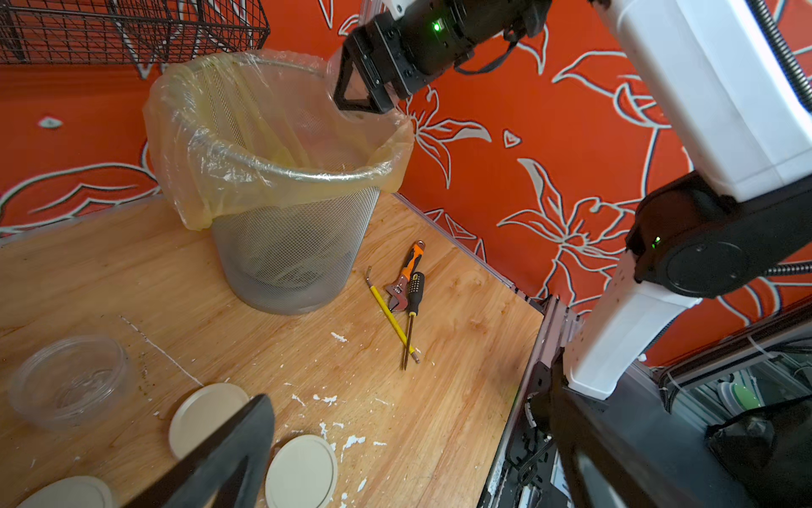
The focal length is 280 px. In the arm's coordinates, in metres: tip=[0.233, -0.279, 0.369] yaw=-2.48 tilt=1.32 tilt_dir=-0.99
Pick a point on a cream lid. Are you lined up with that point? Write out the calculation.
Cream lid: at (197, 413)
Going straight down, the gripper lands: below the image
Offset right in the image ≈ -0.155 m
Offset up in the image ≈ 0.090 m
Image right, in the arm's axes = (cos(yaw), sin(yaw)) = (cos(-2.48), sin(-2.48)) = (-0.789, -0.614)
Image up, in the arm's axes = (-sin(yaw), cos(yaw)) = (0.614, -0.789)
Move = offset right · image right + offset up · image up = -0.155 · (-0.789, -0.614) + 0.090 · (0.614, -0.789) = (0.178, 0.024) m
Target = tip + move = (0.233, -0.279) + (0.178, 0.024) = (0.411, -0.255) m
Distance to move = √(0.178² + 0.024²) = 0.180 m
Lined up (within 0.02 m)? 0.180 ≥ 0.02, so no
